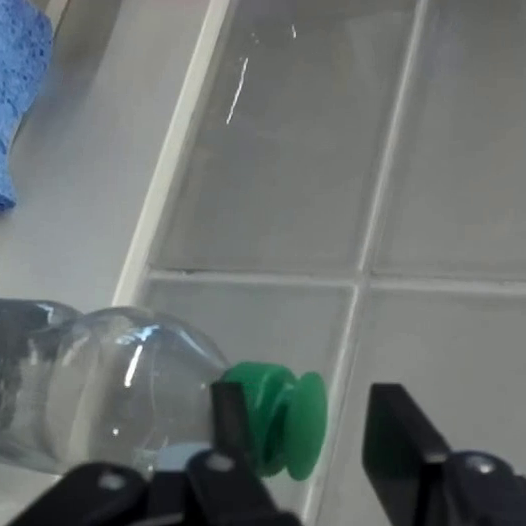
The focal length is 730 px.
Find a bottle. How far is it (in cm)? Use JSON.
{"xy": [24, 383], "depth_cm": 20.2}
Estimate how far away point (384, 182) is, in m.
0.295
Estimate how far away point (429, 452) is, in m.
0.134
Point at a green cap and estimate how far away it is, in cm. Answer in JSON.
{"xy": [286, 403], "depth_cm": 18.6}
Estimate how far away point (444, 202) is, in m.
0.280
